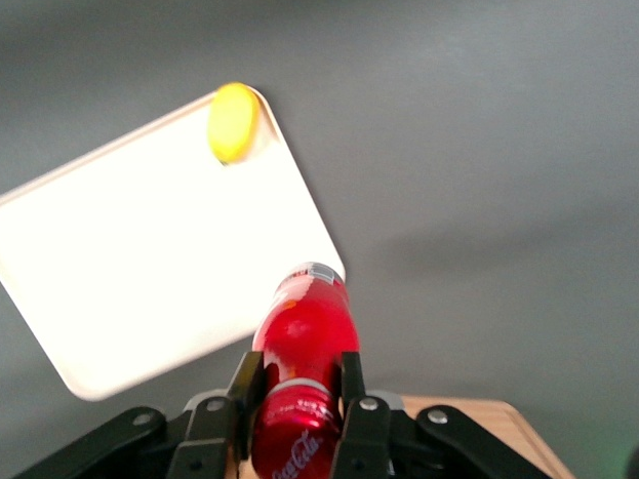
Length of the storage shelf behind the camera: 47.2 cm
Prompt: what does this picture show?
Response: It's a wrist-camera style view of a black gripper with a red bottle between its jaws, near a pale tray or board with a yellow object on it.

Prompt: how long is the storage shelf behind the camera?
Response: The storage shelf is 47.2 cm long.

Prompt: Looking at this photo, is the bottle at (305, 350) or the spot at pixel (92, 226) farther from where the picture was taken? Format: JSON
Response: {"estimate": "spot at pixel (92, 226)"}

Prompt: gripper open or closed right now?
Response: Closed around a red bottle.

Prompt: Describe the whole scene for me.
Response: A black gripper is holding a red Coca-Cola bottle above a plain grey surface. Beyond it is a brightly lit, pale rectangular tray or board with a rounded yellow object near one corner. Part of another light brown tray or board shows behind the gripper at the bottom.

